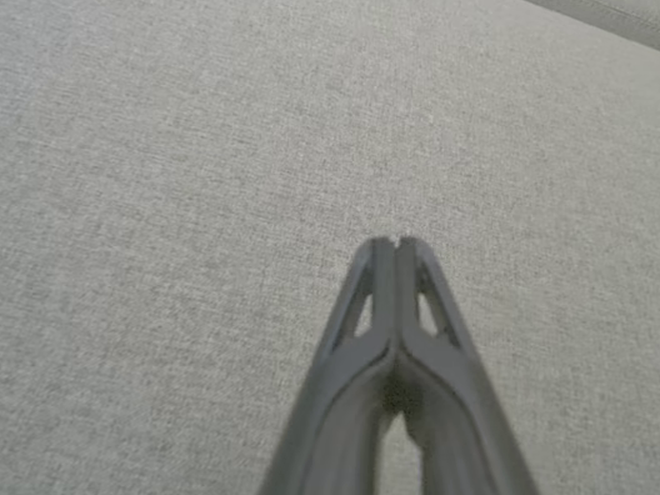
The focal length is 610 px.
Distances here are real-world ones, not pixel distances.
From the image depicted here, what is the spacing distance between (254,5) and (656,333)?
0.234m

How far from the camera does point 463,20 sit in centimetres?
35.2

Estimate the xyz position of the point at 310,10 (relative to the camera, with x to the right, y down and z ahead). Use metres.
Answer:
(-0.010, -0.122, 0.308)

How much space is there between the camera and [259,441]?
17.0 cm

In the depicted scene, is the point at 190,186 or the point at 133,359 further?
the point at 190,186

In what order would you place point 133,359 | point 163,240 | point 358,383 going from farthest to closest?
point 163,240 → point 133,359 → point 358,383

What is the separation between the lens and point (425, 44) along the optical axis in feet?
1.033

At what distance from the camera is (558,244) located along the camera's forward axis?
240 millimetres

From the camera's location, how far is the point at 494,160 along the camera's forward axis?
0.863 feet

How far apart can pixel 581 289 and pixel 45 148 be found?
0.198 m

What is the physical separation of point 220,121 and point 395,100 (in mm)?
82

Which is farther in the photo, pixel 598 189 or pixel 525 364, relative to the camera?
pixel 598 189

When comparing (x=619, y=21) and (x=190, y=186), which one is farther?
(x=619, y=21)

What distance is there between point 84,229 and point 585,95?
26.6 cm

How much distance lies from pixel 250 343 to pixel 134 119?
0.098 metres

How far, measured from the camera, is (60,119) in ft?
0.717

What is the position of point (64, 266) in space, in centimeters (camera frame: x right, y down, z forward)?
(-7.6, 0.5, 18.6)

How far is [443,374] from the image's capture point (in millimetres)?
76

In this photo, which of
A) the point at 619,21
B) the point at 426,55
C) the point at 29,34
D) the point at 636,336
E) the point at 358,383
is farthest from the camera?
the point at 619,21

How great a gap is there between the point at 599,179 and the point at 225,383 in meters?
0.196

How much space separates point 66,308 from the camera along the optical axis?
0.587 ft

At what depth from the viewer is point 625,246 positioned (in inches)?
9.82

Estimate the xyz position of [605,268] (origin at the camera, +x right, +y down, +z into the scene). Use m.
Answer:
(0.112, 0.009, 0.239)
